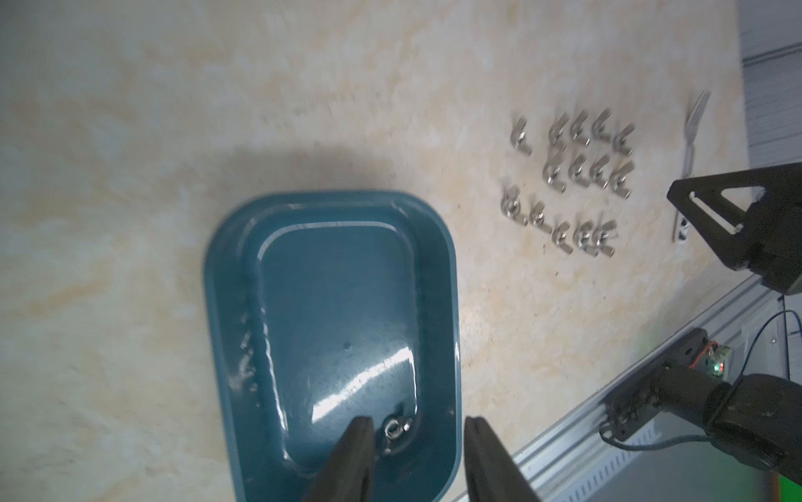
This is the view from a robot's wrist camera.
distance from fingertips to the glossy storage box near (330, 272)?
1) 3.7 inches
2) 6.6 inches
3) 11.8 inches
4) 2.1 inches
2
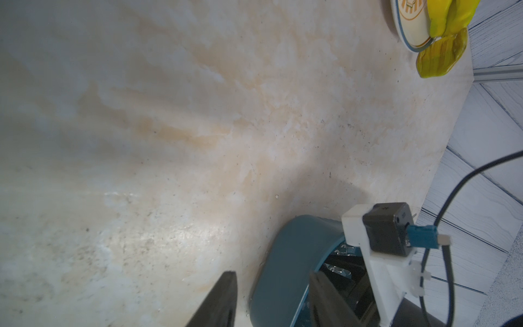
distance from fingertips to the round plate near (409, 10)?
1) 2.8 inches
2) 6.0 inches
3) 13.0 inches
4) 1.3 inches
3
